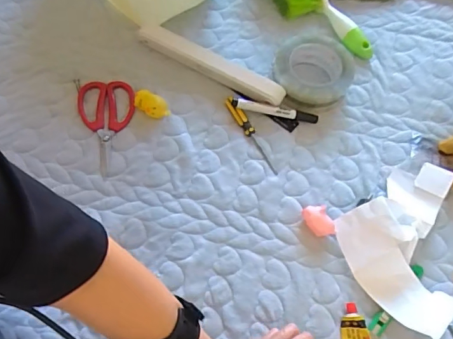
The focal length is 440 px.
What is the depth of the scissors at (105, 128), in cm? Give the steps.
Edge pixels: (105, 82), (105, 177)
Actual size across the line of sight ≈ 14.3 cm
Apparent size = 177 - 82 = 95 px
Distance from the camera = focal length * actual size / apparent size = 440 * 14.3 / 95 = 66.2 cm
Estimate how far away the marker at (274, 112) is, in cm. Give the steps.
Edge pixels: (230, 101), (318, 120)
Actual size across the line of sight ≈ 13.8 cm
Apparent size = sqrt((318 - 230)^2 + (120 - 101)^2) = 90 px
Distance from the camera = focal length * actual size / apparent size = 440 * 13.8 / 90 = 67.5 cm
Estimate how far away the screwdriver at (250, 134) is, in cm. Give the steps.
Edge pixels: (225, 101), (277, 174)
Actual size across the line of sight ≈ 13.5 cm
Apparent size = sqrt((277 - 225)^2 + (174 - 101)^2) = 90 px
Distance from the camera = focal length * actual size / apparent size = 440 * 13.5 / 90 = 66.0 cm
